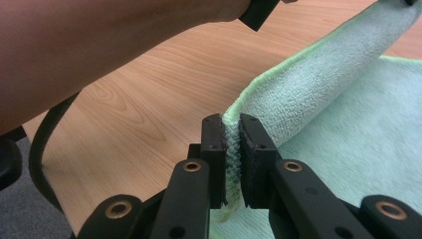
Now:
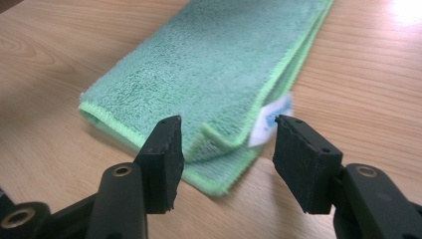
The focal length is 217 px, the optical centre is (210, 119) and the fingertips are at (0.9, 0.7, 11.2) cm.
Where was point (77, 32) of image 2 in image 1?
[165, 90]
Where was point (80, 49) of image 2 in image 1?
[168, 112]
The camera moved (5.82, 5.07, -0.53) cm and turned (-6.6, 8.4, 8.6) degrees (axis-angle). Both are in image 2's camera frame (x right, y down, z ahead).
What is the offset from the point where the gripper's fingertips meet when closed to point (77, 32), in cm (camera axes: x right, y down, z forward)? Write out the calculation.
In image 1: (165, 90)
Lens distortion: small
Without the rotation = (165, 90) rotated by (6.6, -8.4, -8.6) degrees = (123, 72)
Parallax in x = 123 − 77 = 46 px
Pixels from centre = 123 − 210 = -87 px
Depth = (focal length × move right − pixels from centre × move ahead) ÷ parallax = (217 × 5.82 − (-87) × (-0.53)) ÷ 46 = (1262.94 − 46.11) ÷ 46 = 1216.83 ÷ 46 = 26.5 cm
Right of the camera ≈ -16.5 cm
Down from the camera ≈ -10.7 cm
From the fingertips = (right, down, depth) − fingertips = (-16.5, -10.7, 26.5) − (0.9, 0.7, 11.2) = (-17.4, -11.4, 15.3) cm
Between the fingers? no
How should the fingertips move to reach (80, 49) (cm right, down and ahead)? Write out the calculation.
In image 1: (168, 112)
Lens distortion: small
Without the rotation = (168, 112) rotated by (6.6, -8.4, -8.6) degrees = (131, 95)
Parallax in x = 131 − 80 = 51 px
Pixels from centre = 131 − 210 = -79 px
Depth = (focal length × move right − pixels from centre × move ahead) ÷ parallax = (217 × 5.82 − (-79) × (-0.53)) ÷ 51 = (1262.94 − 41.87) ÷ 51 = 1221.07 ÷ 51 = 23.9 cm
Right of the camera ≈ -14.5 cm
Down from the camera ≈ -7.8 cm
From the fingertips = (right, down, depth) − fingertips = (-14.5, -7.8, 23.9) − (0.9, 0.7, 11.2) = (-15.4, -8.5, 12.7) cm
Between the fingers? no
